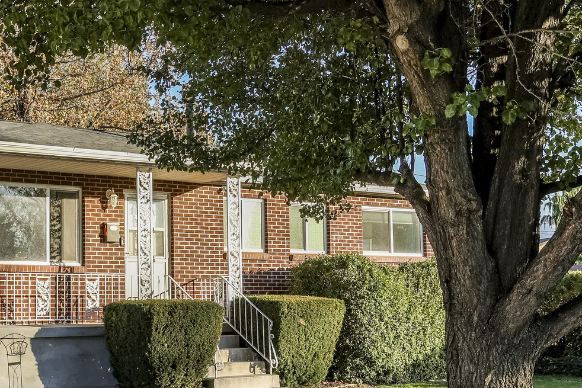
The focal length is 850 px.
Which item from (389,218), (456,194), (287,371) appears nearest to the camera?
(456,194)

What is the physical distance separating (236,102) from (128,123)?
716 inches

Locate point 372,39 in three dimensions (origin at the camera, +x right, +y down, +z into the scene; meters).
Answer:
(0.55, -1.06, 6.02)

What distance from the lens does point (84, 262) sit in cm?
1482

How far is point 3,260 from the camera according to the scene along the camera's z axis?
14.0m

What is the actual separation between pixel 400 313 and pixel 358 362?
4.20 ft

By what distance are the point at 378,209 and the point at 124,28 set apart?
14.7 m

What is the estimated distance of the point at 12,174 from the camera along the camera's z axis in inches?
557

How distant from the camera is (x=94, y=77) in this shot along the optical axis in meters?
25.5

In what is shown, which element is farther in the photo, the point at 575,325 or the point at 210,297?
the point at 210,297

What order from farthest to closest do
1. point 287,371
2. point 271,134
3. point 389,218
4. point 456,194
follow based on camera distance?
point 389,218 > point 287,371 > point 271,134 > point 456,194

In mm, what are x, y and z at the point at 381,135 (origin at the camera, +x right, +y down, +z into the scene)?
(663, -428, 6506)

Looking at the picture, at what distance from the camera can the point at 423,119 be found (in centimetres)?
485

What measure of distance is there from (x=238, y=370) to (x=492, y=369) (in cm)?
918

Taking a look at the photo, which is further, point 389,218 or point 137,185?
point 389,218

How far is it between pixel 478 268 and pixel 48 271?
10.6m

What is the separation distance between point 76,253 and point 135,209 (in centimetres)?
151

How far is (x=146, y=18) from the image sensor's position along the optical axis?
5.30 metres

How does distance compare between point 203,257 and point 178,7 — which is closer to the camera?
point 178,7

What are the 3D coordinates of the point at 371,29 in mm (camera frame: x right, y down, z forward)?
(503, -1041, 5575)

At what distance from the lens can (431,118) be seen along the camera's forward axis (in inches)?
194

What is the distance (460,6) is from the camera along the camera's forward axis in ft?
19.0

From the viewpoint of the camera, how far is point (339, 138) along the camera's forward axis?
649cm
